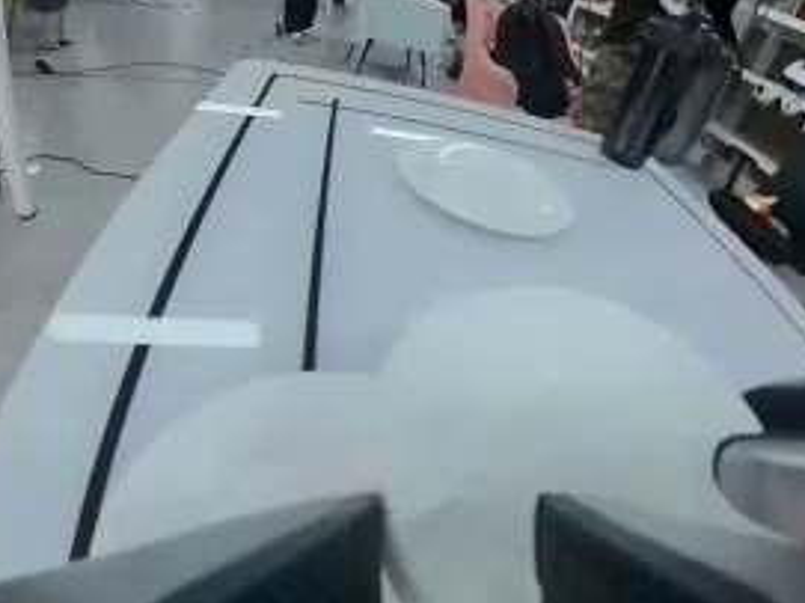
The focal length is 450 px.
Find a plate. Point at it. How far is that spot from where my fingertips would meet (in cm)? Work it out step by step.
Where the fingertips would meet: at (485, 480), depth ≈ 11.0 cm
Plate: at (488, 188), depth ≈ 38.1 cm
Ahead = object depth - fingertip depth = 38.1 - 11.0 = 27.1 cm
Right of the fingertips ≈ 2.2 cm
Down from the fingertips ≈ -12.8 cm
Straight-line distance = sqrt(ahead^2 + right^2 + down^2) = sqrt(27.1^2 + 2.2^2 + (-12.8)^2) = 30.1 cm
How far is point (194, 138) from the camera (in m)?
0.32
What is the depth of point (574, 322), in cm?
14.8
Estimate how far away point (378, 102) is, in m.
0.48
